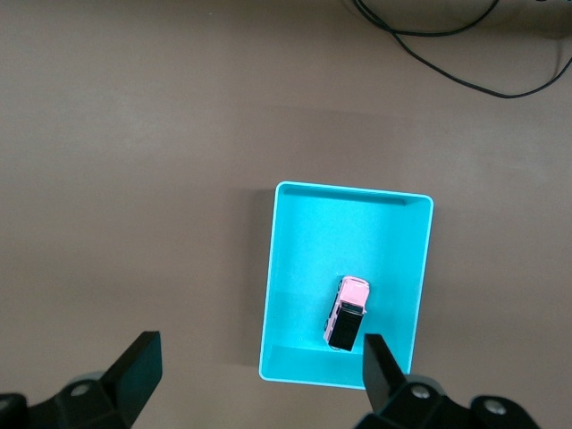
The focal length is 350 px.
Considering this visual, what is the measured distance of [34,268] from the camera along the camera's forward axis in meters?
0.64

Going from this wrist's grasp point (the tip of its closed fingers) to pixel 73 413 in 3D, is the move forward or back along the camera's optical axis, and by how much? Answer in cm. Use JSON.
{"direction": "back", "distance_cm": 6.9}

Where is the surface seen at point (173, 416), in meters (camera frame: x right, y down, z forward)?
(-0.220, 0.385, 0.660)

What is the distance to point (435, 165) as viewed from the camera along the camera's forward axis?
615mm

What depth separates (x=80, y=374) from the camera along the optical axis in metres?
0.66

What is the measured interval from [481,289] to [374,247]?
0.701ft

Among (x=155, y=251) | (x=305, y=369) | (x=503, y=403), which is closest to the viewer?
(x=503, y=403)

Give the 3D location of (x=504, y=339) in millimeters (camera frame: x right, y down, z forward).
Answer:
(403, 229, 638)

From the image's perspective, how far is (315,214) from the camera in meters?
0.63

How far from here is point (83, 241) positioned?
0.64 m

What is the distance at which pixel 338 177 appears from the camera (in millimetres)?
619

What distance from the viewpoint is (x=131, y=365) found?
122 mm

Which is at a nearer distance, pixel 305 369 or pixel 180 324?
pixel 305 369

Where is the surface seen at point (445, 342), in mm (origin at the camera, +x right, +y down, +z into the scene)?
(293, 236, 640)

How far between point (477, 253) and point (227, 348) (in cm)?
49.4

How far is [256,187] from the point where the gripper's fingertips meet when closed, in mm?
475

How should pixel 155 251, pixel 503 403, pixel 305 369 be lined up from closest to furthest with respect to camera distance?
pixel 503 403, pixel 305 369, pixel 155 251

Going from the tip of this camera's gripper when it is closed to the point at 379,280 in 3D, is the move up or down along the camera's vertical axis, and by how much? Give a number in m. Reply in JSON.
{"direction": "down", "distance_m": 0.058}

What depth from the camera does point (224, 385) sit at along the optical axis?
2.144 ft

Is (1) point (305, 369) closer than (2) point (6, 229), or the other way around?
(1) point (305, 369)

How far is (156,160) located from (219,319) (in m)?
0.31

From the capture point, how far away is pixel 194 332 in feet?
2.12

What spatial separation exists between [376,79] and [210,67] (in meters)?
0.29

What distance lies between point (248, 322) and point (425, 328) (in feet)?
1.08

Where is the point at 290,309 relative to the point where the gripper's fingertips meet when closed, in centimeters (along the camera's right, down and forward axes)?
(1.4, 11.4, 47.8)

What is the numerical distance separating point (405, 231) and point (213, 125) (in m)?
0.38

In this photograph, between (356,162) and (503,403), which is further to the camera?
(356,162)
